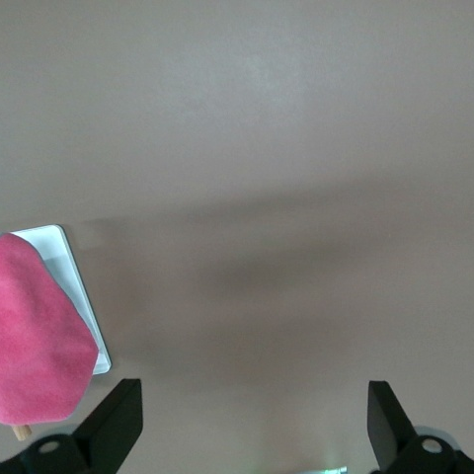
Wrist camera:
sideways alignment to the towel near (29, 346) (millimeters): left by 286
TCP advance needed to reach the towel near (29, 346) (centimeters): 27.4
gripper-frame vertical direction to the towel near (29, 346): down
